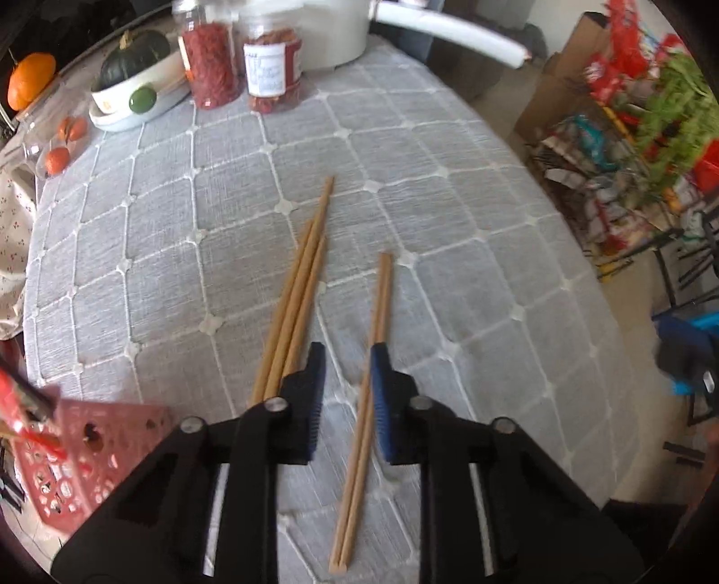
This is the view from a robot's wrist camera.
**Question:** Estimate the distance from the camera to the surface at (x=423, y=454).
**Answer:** 6.2 centimetres

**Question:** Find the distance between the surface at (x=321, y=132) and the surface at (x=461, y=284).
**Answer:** 18.3 centimetres

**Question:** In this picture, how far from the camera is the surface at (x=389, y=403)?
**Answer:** 8.2 centimetres

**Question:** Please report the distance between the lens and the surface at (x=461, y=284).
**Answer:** 19.0 centimetres

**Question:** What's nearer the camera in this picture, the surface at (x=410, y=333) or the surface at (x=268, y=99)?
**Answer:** the surface at (x=410, y=333)

